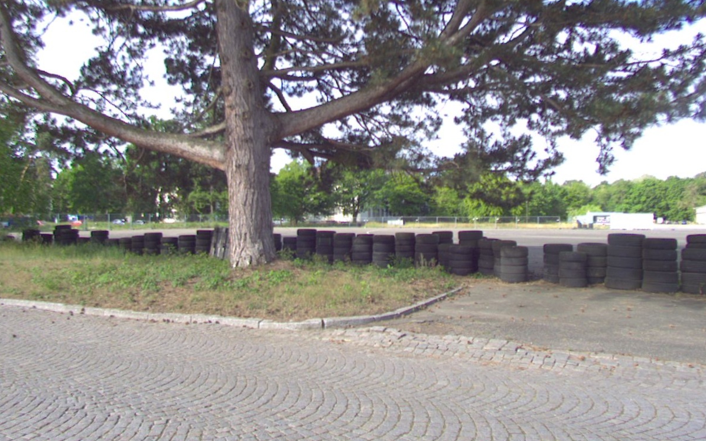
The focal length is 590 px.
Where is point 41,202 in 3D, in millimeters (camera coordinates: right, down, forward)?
(-11891, -677, 22201)

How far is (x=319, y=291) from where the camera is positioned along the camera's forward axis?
9.31m

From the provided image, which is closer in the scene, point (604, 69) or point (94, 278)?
point (604, 69)

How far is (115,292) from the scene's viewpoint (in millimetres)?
10460

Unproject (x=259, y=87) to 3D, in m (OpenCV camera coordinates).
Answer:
(-1.92, -2.66, 11.99)

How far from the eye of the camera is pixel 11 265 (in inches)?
565

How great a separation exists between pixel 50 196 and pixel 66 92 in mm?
8997

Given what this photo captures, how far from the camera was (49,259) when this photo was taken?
16.3 metres

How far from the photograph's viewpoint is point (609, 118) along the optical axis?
28.3 ft

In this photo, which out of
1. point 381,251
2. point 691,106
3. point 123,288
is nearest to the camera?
point 691,106

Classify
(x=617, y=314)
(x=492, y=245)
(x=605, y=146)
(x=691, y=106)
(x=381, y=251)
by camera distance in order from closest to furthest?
(x=691, y=106), (x=617, y=314), (x=605, y=146), (x=492, y=245), (x=381, y=251)

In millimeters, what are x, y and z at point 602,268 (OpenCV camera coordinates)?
(5445, 1031, 13034)

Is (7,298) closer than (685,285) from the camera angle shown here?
Yes

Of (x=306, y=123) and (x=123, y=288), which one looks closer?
(x=123, y=288)

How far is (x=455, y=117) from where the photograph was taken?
18.1 meters

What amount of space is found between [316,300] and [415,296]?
203 cm

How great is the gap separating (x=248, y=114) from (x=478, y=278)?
6.65m

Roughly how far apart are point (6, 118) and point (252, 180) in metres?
11.9

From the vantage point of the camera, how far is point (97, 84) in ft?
56.6

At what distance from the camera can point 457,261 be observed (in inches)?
588

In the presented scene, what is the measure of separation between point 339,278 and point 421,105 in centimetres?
833

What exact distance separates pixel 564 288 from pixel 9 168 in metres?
19.6

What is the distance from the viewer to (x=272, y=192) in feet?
39.5
